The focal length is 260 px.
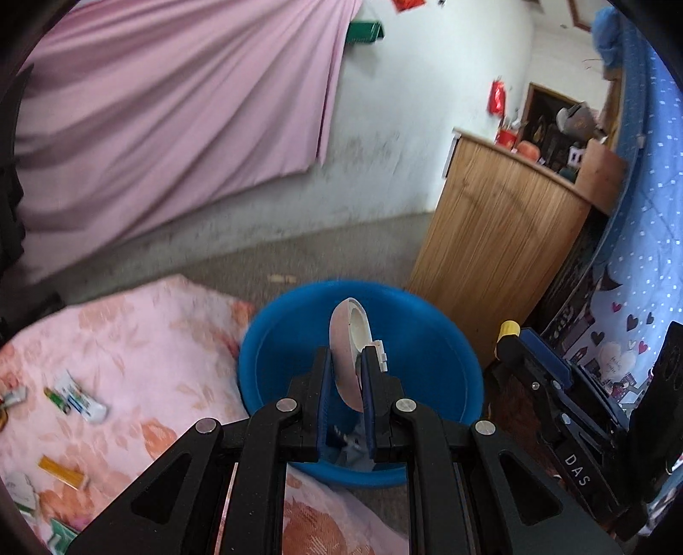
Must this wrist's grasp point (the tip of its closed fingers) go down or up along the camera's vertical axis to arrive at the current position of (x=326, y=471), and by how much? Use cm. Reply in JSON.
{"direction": "down", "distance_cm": 10.8}

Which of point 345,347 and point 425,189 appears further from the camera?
point 425,189

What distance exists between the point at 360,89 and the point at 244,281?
106.8 cm

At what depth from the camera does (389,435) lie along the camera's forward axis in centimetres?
6.5

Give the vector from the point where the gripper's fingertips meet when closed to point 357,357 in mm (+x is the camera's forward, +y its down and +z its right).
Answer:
(-16, -4, 7)

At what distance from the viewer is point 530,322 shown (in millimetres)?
617

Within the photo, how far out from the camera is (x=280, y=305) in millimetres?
306

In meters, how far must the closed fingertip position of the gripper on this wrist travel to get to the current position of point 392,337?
0.259

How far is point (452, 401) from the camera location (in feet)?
0.882

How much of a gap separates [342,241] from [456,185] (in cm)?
84.1

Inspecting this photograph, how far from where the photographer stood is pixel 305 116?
2.899 ft

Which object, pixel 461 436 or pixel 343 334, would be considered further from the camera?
pixel 343 334

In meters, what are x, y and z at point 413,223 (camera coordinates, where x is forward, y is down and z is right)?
(1.814, -0.464, 0.521)

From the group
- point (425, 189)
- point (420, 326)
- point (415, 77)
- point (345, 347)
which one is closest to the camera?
point (345, 347)

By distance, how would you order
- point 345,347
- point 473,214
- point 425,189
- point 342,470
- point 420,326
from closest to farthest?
1. point 345,347
2. point 342,470
3. point 420,326
4. point 473,214
5. point 425,189

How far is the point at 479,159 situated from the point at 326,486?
718 mm

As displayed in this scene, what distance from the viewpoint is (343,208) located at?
145.3 centimetres

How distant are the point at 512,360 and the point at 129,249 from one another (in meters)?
1.151

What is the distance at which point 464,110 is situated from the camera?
159.4 cm

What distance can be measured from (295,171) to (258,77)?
446 millimetres

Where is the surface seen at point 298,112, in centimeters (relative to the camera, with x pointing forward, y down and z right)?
(85.8, -69.3, -17.2)

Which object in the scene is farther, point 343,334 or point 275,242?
point 275,242

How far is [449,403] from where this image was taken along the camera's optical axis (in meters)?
0.274

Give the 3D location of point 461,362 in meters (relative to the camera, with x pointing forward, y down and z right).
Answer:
(0.283, 0.090, 0.144)

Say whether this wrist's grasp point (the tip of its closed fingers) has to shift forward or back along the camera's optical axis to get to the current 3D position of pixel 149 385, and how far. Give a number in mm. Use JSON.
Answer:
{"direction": "forward", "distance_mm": 22}

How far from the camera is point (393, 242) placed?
1.511 metres

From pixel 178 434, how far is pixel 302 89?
1.099m
